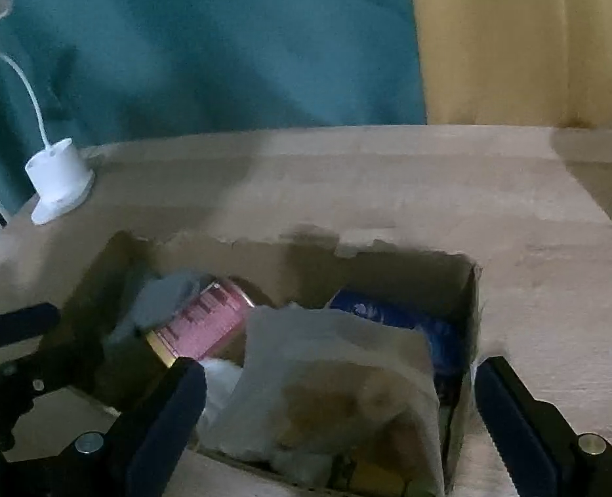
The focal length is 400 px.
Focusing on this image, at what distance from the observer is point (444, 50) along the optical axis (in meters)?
0.364

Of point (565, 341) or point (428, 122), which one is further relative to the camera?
point (428, 122)

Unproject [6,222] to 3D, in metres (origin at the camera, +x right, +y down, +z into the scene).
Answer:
(-0.546, -0.047, 0.587)

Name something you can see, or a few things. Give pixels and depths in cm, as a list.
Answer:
- table (543, 280): 24.6 cm

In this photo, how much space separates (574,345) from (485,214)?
138 millimetres

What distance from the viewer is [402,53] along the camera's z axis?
38.6 cm

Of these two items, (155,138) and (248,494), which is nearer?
(248,494)

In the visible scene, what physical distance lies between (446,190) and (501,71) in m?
0.153

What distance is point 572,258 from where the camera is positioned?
25.2 centimetres

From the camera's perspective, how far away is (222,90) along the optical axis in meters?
0.490

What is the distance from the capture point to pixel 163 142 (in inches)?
22.76

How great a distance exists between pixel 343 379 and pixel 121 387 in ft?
0.576

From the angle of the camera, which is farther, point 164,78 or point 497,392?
point 164,78

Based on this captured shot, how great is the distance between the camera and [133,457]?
69 mm

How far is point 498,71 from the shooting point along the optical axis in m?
0.358

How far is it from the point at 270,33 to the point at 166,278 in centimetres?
29.7

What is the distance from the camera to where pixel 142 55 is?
0.469 metres

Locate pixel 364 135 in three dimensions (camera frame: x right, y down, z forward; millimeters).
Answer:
(66, -131, 452)
